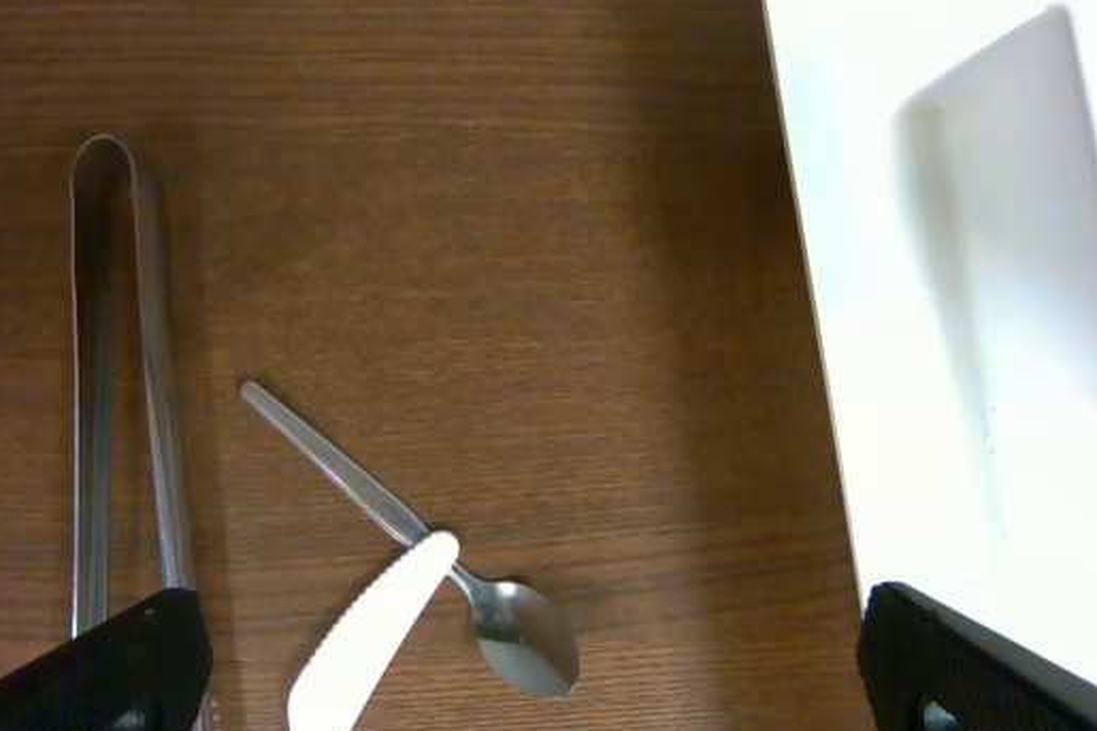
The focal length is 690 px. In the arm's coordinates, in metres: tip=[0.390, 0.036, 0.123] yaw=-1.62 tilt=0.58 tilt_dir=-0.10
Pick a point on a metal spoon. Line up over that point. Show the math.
Metal spoon: pixel (525, 636)
Going straight down, the gripper lands at: (522, 530)
Offset right in the picture ≈ 0.002 m
Offset up in the picture ≈ -0.031 m
Picture right, in the arm's axes = (cos(yaw), sin(yaw)) = (cos(-1.62), sin(-1.62)) = (-0.049, -0.999)
Picture up, in the arm's axes = (-sin(yaw), cos(yaw)) = (0.999, -0.049)
Move = offset right · picture right + offset up · picture up = 0.002 · (-0.049, -0.999) + (-0.031) · (0.999, -0.049) = (-0.031, 0.000) m
Goal = tip + move = (0.390, 0.036) + (-0.031, 0.000) = (0.359, 0.036) m
Length of the move = √((-0.031)² + 0.000²) = 0.031 m
Lined up already (within 0.02 m)? 0.031 ≥ 0.02, so no
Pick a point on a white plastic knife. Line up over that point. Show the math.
White plastic knife: pixel (339, 676)
Going straight down, the gripper lands at: (522, 530)
Offset right in the picture ≈ -0.057 m
Offset up in the picture ≈ -0.045 m
Picture right, in the arm's axes = (cos(yaw), sin(yaw)) = (cos(-1.62), sin(-1.62)) = (-0.049, -0.999)
Picture up, in the arm's axes = (-sin(yaw), cos(yaw)) = (0.999, -0.049)
Move = offset right · picture right + offset up · picture up = -0.057 · (-0.049, -0.999) + (-0.045) · (0.999, -0.049) = (-0.042, 0.059) m
Goal = tip + move = (0.390, 0.036) + (-0.042, 0.059) = (0.348, 0.095) m
Length of the move = √((-0.042)² + 0.059²) = 0.072 m
Lined up already (within 0.02 m)? 0.072 ≥ 0.02, so no
